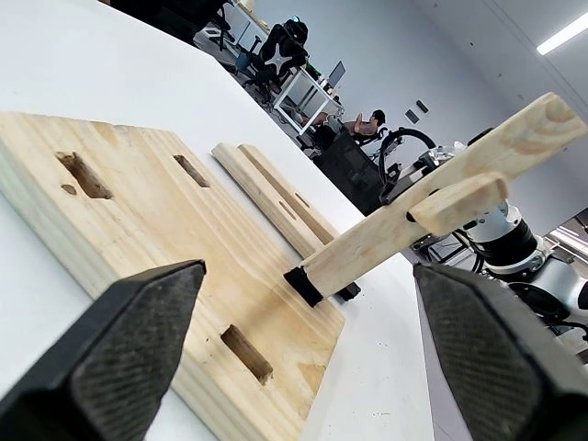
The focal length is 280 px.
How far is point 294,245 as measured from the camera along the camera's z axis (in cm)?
32.9

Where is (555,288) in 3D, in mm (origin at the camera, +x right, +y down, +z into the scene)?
(301, 54, 331)

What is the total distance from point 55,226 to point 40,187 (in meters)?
0.019

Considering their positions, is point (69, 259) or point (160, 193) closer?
point (69, 259)

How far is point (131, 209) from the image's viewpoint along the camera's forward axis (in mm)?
164

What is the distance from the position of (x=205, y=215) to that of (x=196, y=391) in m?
0.123

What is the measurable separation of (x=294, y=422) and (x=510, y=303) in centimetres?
12.9

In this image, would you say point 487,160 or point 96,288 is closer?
point 96,288

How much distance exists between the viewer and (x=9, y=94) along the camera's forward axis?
7.33 inches

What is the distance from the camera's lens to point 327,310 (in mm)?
256

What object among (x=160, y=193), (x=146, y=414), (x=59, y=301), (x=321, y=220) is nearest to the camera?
(x=146, y=414)

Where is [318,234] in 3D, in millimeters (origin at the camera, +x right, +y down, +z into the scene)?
(19, -10, 355)

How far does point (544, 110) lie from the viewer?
0.176 meters

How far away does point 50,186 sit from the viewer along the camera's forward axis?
13.7 cm

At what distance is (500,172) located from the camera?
189mm

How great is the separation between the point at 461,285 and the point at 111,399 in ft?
0.264

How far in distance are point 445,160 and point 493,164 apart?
0.070 meters

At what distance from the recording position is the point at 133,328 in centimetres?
6.1

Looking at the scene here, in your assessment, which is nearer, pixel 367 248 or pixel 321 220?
pixel 367 248

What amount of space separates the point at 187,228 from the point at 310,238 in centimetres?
17.0

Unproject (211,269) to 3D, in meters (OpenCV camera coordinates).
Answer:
(-0.059, 0.017, 0.178)

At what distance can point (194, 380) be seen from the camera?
0.441 feet

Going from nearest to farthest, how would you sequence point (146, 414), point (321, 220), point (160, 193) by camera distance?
point (146, 414) → point (160, 193) → point (321, 220)
